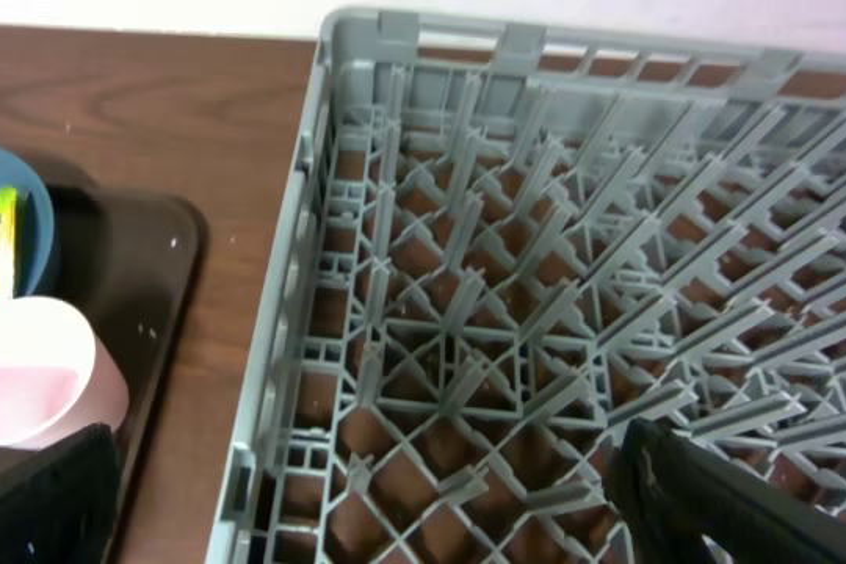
[INFO] sideways alignment to the pink cup (millimeters; positive means right): -188
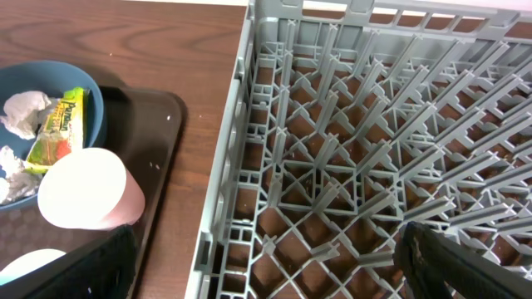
[INFO] sideways alignment to the pink cup (millimeters; use signs: + is right): -156
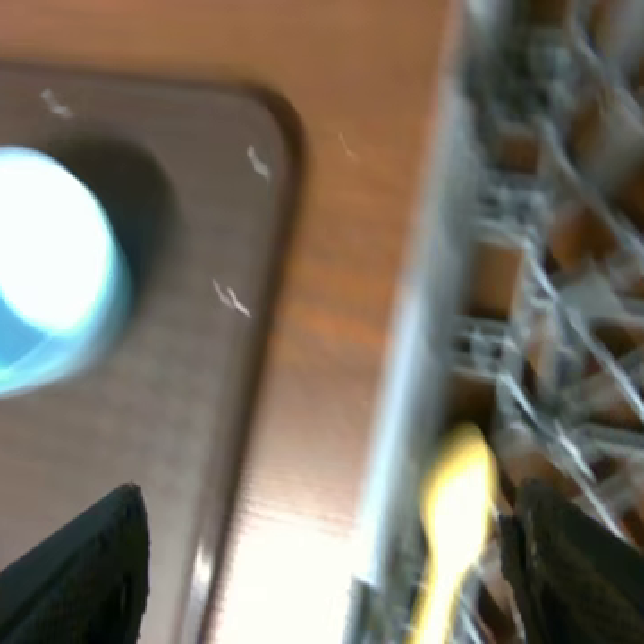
[INFO] sideways alignment to the pale yellow spoon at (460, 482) (millimeters; use signs: + is right): 57
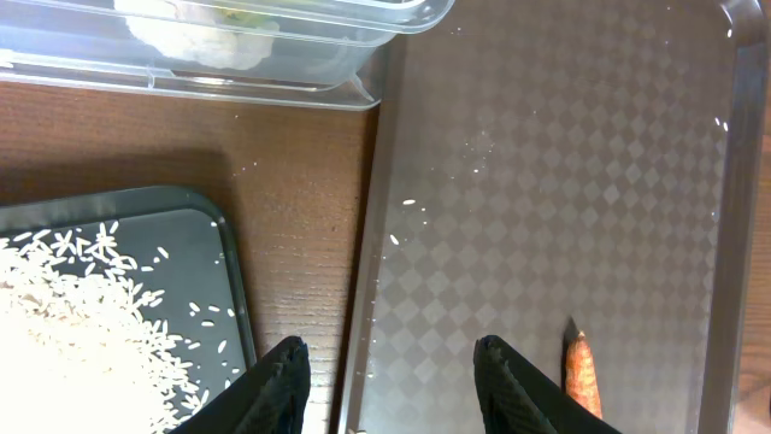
[INFO] sideways alignment to the brown serving tray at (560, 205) (millimeters; count right as positive): 116
